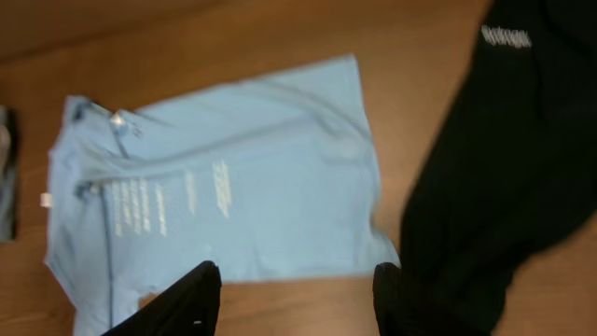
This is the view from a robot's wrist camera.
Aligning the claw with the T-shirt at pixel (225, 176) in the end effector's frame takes 123 millimeters to the left and 159 millimeters down.
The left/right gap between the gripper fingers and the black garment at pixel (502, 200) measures 277 millimeters to the right.
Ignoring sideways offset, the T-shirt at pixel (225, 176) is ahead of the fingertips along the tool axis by 392 millimeters.
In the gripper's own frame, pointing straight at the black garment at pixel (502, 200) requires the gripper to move down.
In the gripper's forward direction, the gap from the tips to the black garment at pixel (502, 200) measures 280 millimeters.
